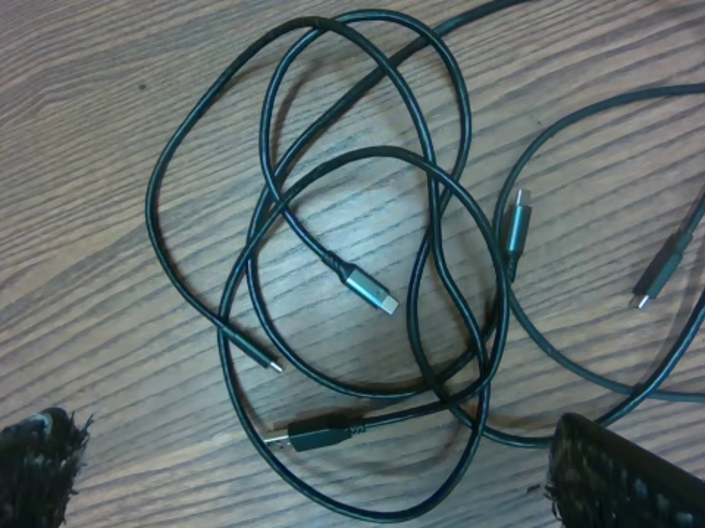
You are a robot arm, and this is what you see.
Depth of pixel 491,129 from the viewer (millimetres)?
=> 239 mm, roughly.
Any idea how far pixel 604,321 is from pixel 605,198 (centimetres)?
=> My estimate is 5.9 cm.
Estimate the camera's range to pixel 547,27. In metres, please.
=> That's 0.240 m.
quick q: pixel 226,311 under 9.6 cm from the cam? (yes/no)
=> No.
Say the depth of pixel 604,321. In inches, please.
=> It's about 9.2 in away.
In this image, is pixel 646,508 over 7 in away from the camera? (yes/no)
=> No.
